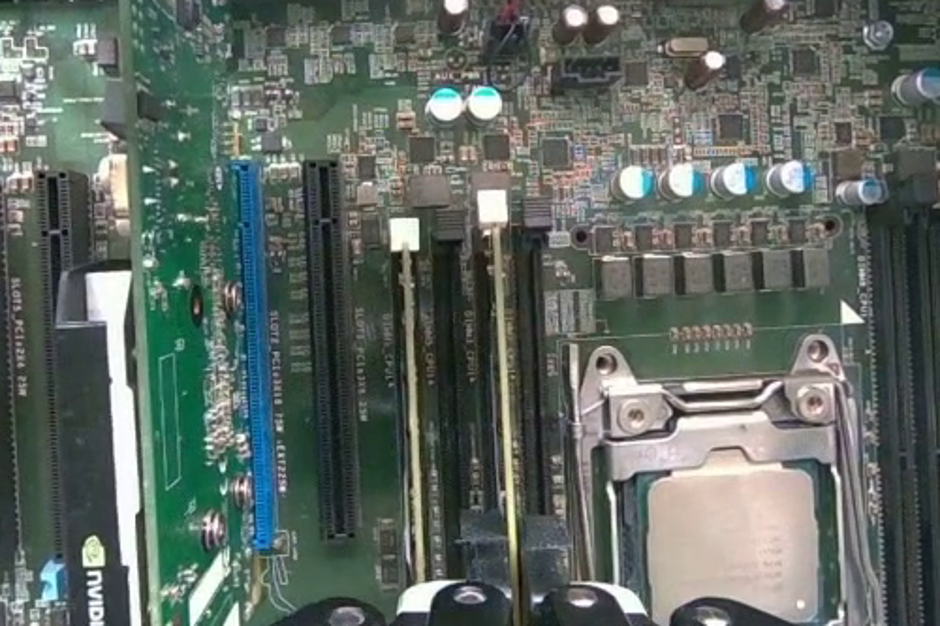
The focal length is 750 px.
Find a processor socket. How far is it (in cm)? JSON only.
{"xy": [720, 497], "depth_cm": 18.4}
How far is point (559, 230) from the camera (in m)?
0.188
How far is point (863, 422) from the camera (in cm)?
19.4
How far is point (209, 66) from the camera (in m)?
0.150
